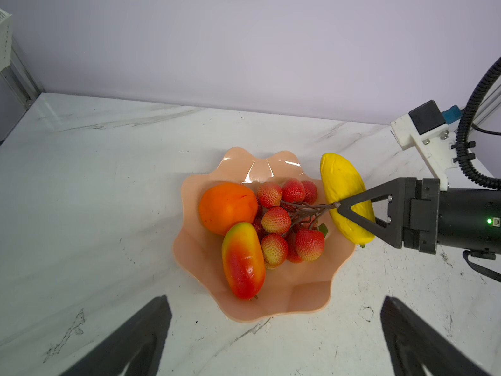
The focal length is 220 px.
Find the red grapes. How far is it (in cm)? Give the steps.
Position in the image: (284, 221)
Edges: (286, 180), (303, 261)
Size in pixels = √((303 − 286)² + (261 − 180)²) = 83 px
Actual size ≈ 11.1 cm
Depth = focal length × actual size ÷ size in pixels = 220 × 11.1 ÷ 83 = 29.4 cm
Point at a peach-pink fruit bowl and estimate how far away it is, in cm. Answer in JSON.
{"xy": [291, 298], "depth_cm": 26.7}
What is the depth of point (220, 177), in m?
0.345
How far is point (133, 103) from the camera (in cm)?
46.1
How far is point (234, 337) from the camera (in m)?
0.266
